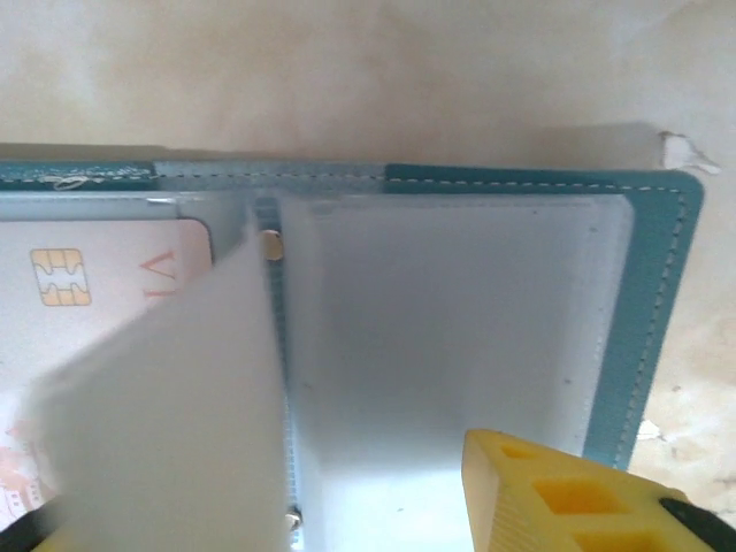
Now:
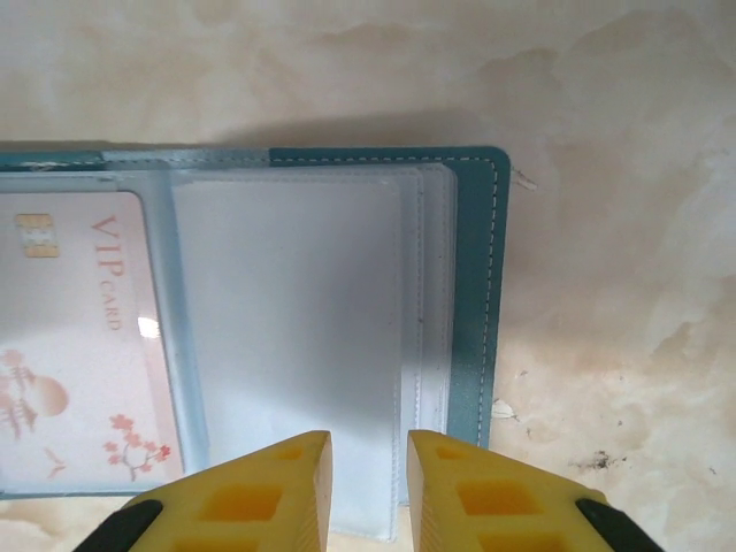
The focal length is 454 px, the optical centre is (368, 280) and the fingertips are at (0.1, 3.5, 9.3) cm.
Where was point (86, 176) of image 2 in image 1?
[132, 198]
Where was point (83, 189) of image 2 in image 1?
[127, 215]
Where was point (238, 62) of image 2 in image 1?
[351, 24]
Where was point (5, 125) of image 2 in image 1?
[20, 127]
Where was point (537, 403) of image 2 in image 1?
[687, 420]
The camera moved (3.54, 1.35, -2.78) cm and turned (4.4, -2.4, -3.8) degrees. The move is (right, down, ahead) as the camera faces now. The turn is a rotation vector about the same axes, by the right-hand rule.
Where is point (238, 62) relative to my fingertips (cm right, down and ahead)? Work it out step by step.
Same point in image 1: (351, 24)
Lens distortion: small
Corrected for the turn = (351, 24) rotated by (-4.4, 2.4, 3.8) degrees = (386, 68)
Shift in x = 386 - 238 = 148 px
Pixels from centre = 386 - 368 = 18 px
Depth = (focal length * move right - pixels from centre * move ahead) / shift = (454 * 3.54 - 18 * (-2.78)) / 148 = (1607.16 - (-50.04)) / 148 = 1657.2 / 148 = 11.2 cm
Right of the camera = (x - centre x) * depth / focal length = (238 - 368) * 11.2 / 454 = -3.2 cm
Down from the camera = (y - centre y) * depth / focal length = (62 - 280) * 11.2 / 454 = -5.4 cm
From the fingertips = (right, down, depth) - fingertips = (-3.2, -5.4, 11.2) - (0.1, 3.5, 9.3) = (-3.3, -8.9, 1.9) cm
Would closing now pinch that exact spot? no
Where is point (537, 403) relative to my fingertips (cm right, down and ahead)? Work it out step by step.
Same point in image 1: (687, 420)
Lens distortion: small
Corrected for the turn = (687, 420) rotated by (-4.4, 2.4, 3.8) degrees = (715, 487)
Shift in x = 715 - 537 = 178 px
Pixels from centre = 715 - 368 = 347 px
Depth = (focal length * move right - pixels from centre * move ahead) / shift = (454 * 3.54 - 347 * (-2.78)) / 178 = (1607.16 - (-964.66)) / 178 = 2571.82 / 178 = 14.4 cm
Right of the camera = (x - centre x) * depth / focal length = (537 - 368) * 14.4 / 454 = 5.4 cm
Down from the camera = (y - centre y) * depth / focal length = (403 - 280) * 14.4 / 454 = 3.9 cm
From the fingertips = (right, down, depth) - fingertips = (5.4, 3.9, 14.4) - (0.1, 3.5, 9.3) = (5.3, 0.4, 5.1) cm
Would closing now pinch that exact spot? no
